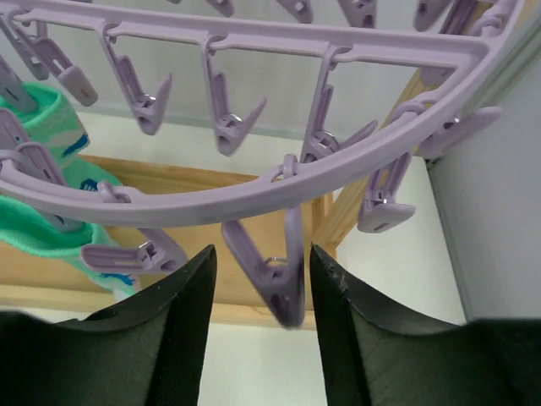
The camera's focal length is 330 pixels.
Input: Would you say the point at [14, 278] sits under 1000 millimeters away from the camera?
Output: yes
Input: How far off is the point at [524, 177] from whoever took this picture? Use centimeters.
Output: roughly 51.2 centimeters
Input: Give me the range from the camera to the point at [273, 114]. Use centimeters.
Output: roughly 67.9 centimeters
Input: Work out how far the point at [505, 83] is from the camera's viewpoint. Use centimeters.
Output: roughly 55.9 centimeters
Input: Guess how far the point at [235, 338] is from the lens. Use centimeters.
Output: roughly 47.8 centimeters
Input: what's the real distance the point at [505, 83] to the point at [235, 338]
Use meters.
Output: roughly 0.610 meters
